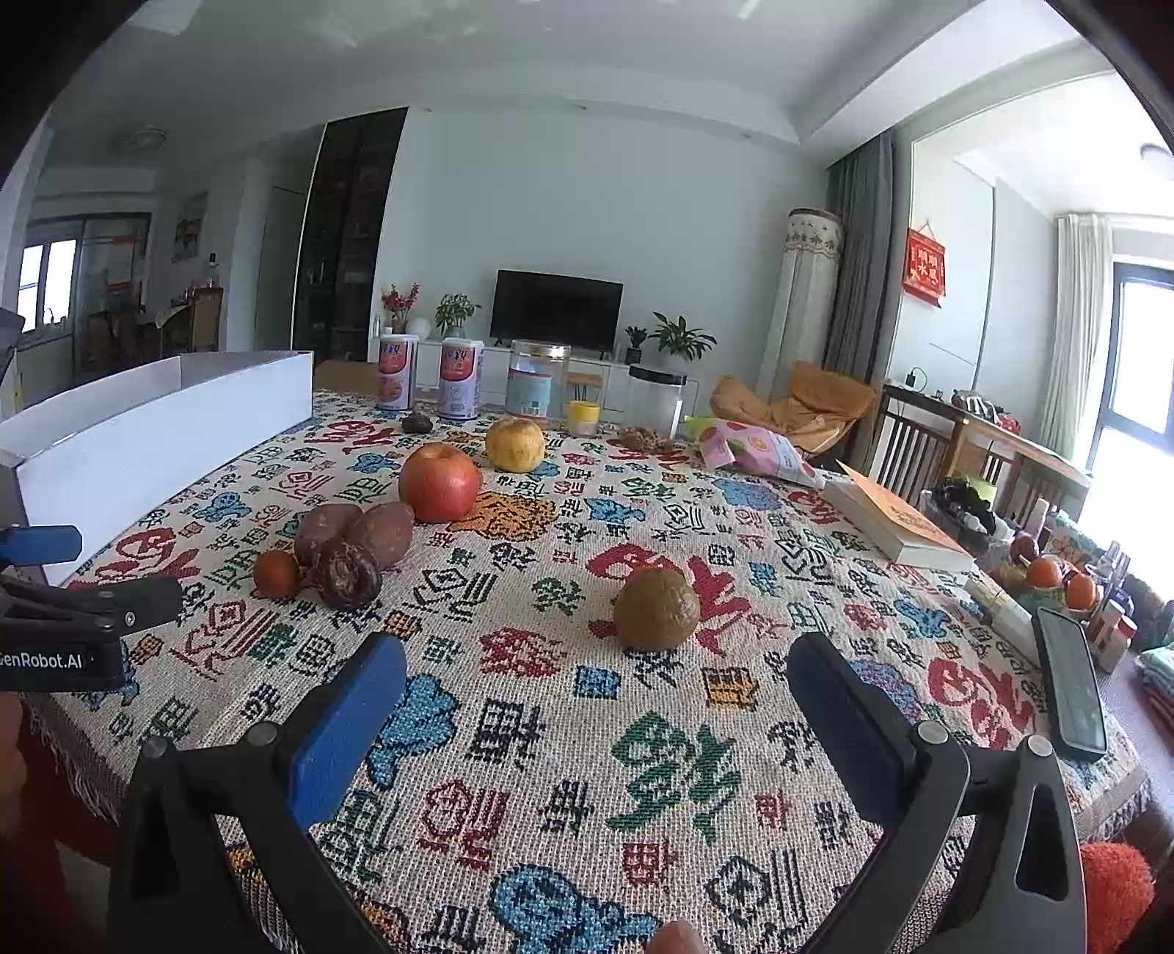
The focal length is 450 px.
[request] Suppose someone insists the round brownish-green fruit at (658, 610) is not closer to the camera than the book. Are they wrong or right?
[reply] Wrong.
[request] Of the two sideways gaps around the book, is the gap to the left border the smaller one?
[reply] No.
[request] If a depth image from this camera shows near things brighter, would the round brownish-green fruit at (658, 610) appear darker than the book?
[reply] No.
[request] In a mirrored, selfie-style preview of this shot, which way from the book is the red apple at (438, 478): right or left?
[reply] Right.
